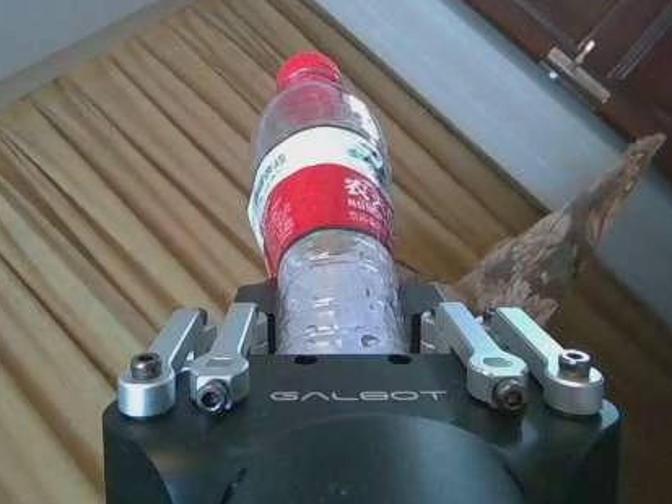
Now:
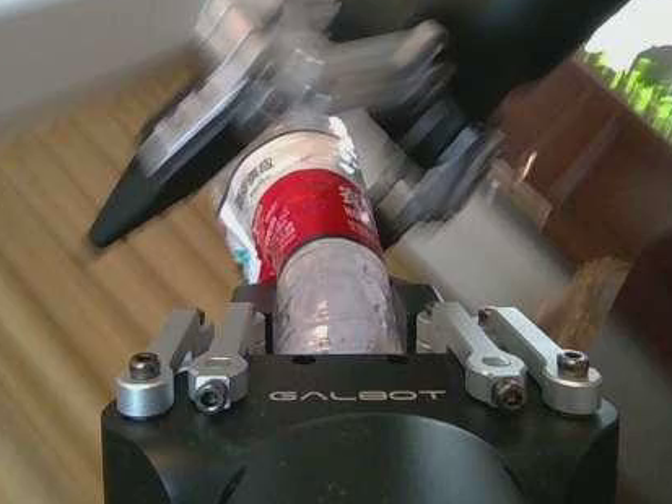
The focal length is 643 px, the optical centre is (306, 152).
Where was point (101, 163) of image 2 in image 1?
[176, 82]
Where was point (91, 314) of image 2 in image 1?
[180, 216]
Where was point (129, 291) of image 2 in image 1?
[211, 195]
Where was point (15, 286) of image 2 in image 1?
[110, 195]
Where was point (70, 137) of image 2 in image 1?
[143, 56]
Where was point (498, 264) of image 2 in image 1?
[558, 151]
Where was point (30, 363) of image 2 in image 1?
[131, 260]
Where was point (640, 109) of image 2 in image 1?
out of view
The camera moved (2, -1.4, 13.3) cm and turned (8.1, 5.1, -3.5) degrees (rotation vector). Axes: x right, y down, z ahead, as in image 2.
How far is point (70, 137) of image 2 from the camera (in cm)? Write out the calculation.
Match in image 1: (143, 56)
Lens distortion: small
Without the rotation = (143, 56) rotated by (-8.1, -5.1, 3.5) degrees = (86, 135)
Disparity in x = 86 − 70 = 16 px
Pixels from centre = 86 − 306 = -220 px
Depth = (focal length × move right − pixels from centre × move ahead) ÷ disparity = (643 × 2 − (-220) × 13.3) ÷ 16 = (1286 − (-2926)) ÷ 16 = 4212 ÷ 16 = 263.2 cm
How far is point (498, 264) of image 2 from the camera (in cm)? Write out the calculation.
Match in image 1: (558, 151)
Lens distortion: small
Without the rotation = (558, 151) rotated by (-8.1, -5.1, 3.5) degrees = (493, 255)
Disparity in y = 255 − 264 = -9 px, too small to triangulate
Estimated depth ≈ 221.2 cm
